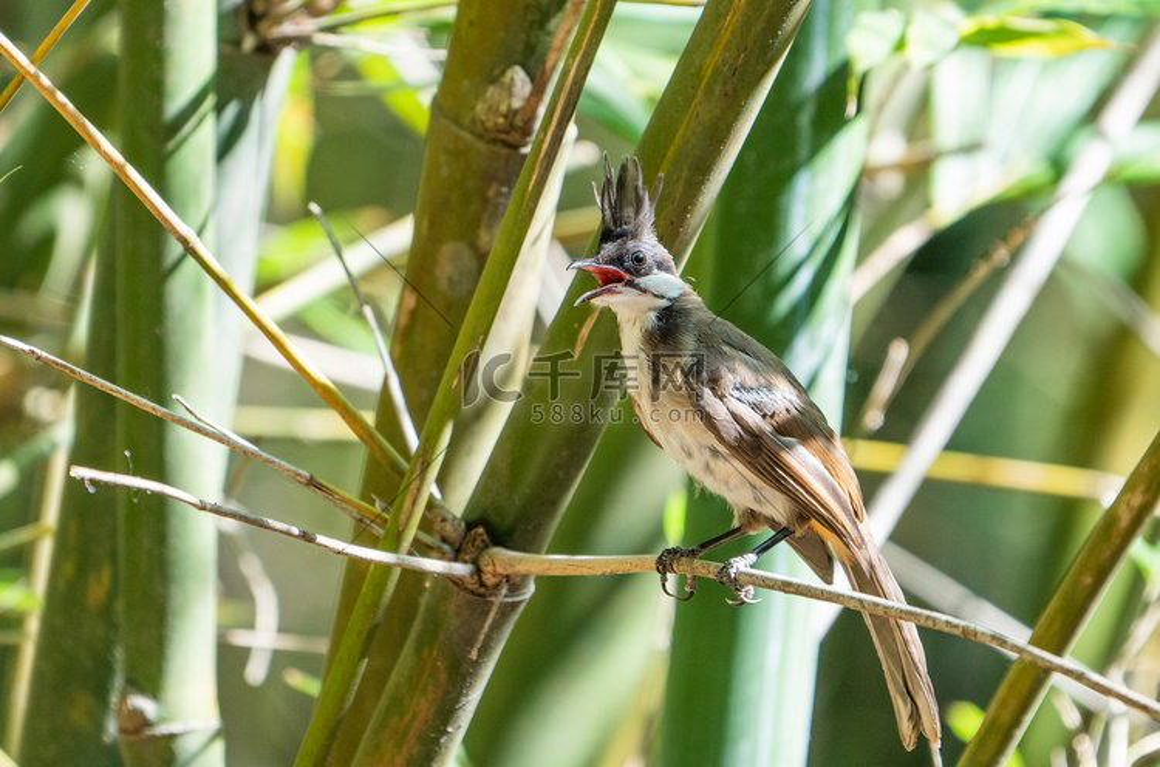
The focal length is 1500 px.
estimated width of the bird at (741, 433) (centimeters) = 7.1
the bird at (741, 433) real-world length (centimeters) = 20.9
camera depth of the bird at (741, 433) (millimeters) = 490
